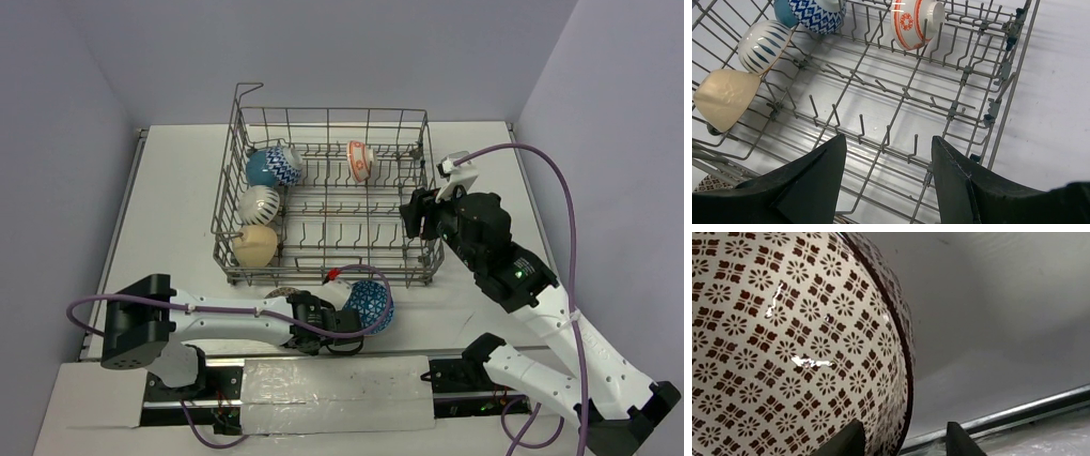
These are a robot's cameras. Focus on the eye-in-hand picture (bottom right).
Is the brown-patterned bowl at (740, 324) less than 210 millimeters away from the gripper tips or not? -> yes
